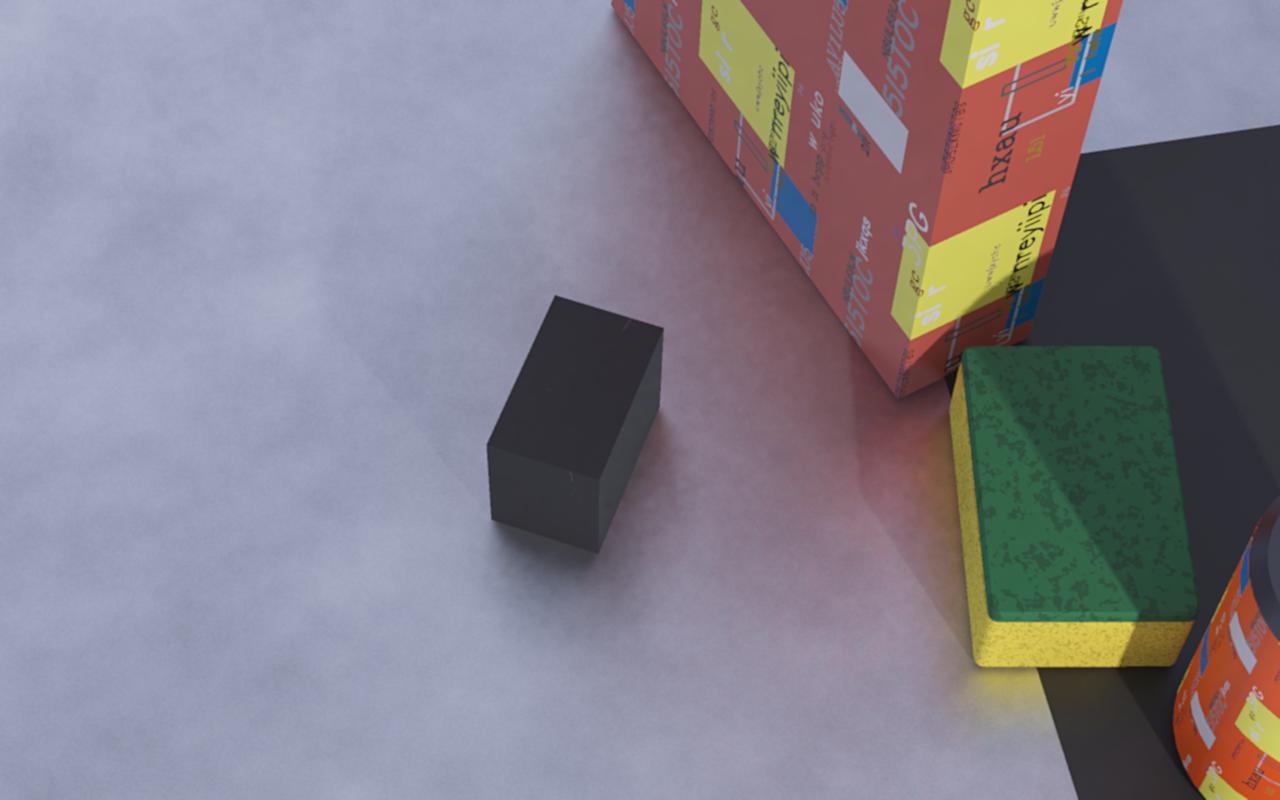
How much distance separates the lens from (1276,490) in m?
0.797

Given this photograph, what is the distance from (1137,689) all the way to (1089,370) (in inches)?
4.11

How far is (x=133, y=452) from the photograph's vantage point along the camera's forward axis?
0.796 m

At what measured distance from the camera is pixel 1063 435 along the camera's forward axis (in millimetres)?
762

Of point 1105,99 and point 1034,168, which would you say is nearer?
point 1034,168

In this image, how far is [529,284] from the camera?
0.837 m

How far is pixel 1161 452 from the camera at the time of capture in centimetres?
76.0

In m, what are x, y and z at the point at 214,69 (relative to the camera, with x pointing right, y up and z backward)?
(-0.159, 0.123, -0.887)

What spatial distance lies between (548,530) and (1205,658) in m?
0.213

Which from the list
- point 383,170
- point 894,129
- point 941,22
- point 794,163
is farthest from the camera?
point 383,170

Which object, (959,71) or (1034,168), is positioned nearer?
(959,71)

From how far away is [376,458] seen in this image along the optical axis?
797 millimetres

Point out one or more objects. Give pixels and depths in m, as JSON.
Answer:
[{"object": "block", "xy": [575, 423], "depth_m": 0.750}]

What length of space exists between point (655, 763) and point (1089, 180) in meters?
0.281

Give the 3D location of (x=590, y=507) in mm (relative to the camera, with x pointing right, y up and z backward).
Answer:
(-16, -34, -755)

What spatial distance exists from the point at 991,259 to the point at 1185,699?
15.2cm

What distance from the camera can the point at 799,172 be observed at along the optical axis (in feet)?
2.650

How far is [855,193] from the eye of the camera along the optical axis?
773 millimetres
